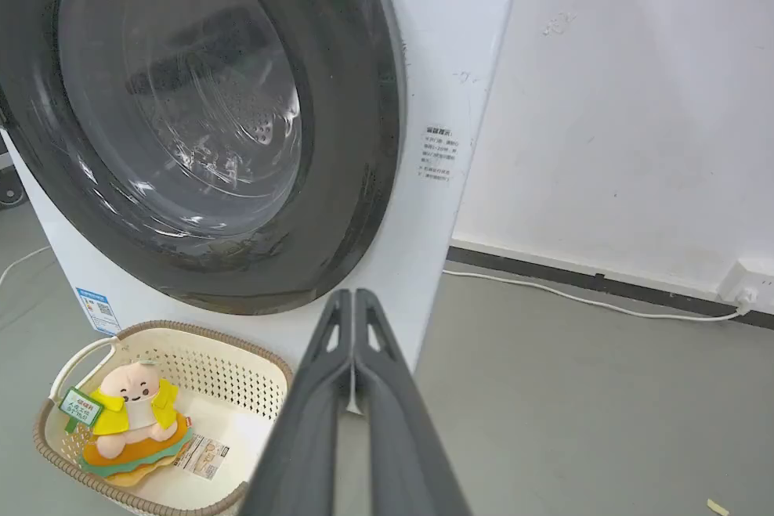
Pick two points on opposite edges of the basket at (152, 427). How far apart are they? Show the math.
True size: about 25.6 cm
Endpoints: (120, 505), (195, 326)
Size in the image = sqrt((195 - 120)^2 + (505 - 326)^2) = 194 px
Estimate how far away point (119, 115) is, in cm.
47.4
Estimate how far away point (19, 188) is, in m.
1.19
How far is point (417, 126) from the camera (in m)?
0.33
